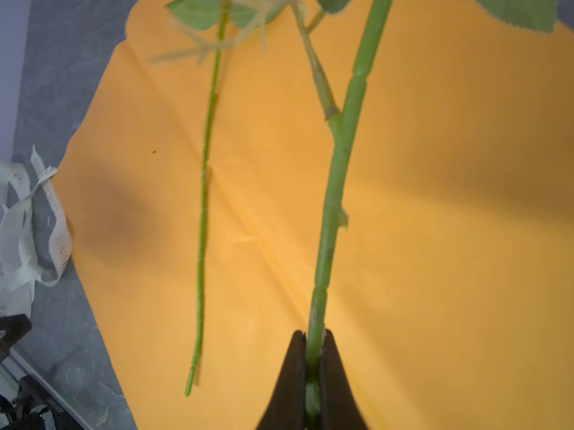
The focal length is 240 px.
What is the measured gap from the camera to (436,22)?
0.170 m

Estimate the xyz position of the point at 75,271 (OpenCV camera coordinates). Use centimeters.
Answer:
(-32.1, 8.0, 40.5)

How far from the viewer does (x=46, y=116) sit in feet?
1.470

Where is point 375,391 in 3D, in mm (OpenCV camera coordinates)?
(73, 135, 195)

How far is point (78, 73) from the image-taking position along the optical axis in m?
0.403

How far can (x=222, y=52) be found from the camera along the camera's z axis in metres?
0.266

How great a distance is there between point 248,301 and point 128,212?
8.33 inches

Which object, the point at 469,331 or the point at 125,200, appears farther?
the point at 125,200

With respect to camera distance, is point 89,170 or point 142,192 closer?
point 142,192

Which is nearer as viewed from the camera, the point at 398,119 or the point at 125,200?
the point at 398,119

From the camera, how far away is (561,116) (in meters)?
0.138

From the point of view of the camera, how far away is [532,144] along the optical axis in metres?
0.145

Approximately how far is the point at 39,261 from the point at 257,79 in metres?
0.487

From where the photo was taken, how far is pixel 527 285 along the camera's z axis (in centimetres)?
14.8

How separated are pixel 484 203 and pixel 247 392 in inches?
10.54

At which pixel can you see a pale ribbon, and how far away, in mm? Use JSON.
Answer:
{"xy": [25, 230], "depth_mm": 458}

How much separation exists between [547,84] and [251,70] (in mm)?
241

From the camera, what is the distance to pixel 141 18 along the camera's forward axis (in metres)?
0.330
